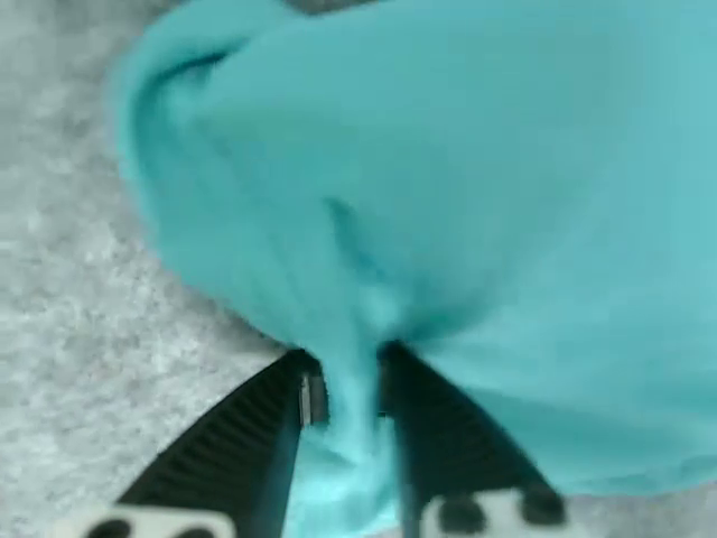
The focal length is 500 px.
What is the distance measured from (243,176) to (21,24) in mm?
35

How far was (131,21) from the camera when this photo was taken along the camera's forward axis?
0.07 m

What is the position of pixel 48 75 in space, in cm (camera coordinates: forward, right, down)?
(7.1, -4.3, -2.7)

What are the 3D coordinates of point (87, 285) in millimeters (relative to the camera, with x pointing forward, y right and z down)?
(91, -48, 3)

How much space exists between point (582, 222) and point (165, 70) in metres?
0.07

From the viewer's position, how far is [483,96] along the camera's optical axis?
0.248 feet

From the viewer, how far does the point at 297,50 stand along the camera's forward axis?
0.224ft

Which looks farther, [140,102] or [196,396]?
[196,396]

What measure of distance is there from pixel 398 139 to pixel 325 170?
0.01 m

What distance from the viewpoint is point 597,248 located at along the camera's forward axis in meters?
0.09

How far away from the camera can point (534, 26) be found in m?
0.07

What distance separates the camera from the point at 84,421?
4.36 inches

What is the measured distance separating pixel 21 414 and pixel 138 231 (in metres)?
0.05

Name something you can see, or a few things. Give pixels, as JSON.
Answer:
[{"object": "teal shirt", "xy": [448, 202]}]

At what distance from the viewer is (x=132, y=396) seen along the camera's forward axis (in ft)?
0.35

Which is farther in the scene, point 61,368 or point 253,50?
point 61,368

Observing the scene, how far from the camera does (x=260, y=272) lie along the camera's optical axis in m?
0.09
